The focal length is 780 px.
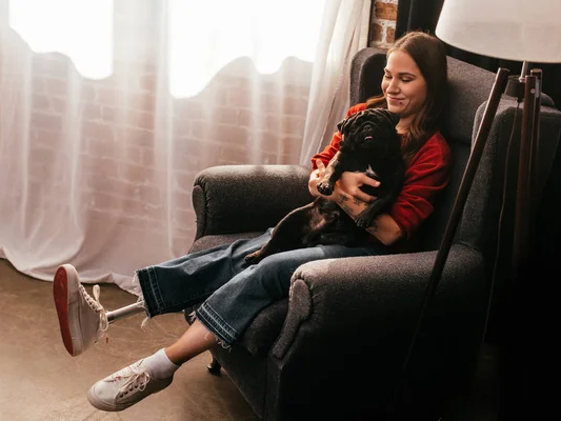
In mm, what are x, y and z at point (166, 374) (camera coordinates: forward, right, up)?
(2030, -295, -424)

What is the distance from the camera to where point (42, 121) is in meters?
3.11

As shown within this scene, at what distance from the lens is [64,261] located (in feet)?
10.0

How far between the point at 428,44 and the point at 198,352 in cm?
104

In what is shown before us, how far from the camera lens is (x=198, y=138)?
2937mm

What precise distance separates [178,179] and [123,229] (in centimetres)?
33

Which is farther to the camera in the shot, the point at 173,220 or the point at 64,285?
the point at 173,220

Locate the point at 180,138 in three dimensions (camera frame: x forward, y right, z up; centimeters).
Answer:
(294, -37, 27)

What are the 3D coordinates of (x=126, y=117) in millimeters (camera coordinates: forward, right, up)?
(2996, -588, 357)

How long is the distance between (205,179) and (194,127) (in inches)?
24.1

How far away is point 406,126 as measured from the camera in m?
2.19

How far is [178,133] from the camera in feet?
9.63

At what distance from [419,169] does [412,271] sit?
0.35 meters

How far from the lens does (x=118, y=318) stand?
2.24m

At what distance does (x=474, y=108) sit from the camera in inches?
84.5

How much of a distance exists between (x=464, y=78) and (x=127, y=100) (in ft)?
4.36

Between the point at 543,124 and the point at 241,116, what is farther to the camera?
the point at 241,116

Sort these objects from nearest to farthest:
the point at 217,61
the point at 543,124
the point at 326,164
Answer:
the point at 543,124, the point at 326,164, the point at 217,61

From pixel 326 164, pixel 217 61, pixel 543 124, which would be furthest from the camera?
pixel 217 61

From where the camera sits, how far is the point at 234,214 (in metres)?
2.38

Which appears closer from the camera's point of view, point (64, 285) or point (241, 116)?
point (64, 285)

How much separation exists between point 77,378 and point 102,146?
101 centimetres

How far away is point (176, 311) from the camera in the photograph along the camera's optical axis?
2.15 m
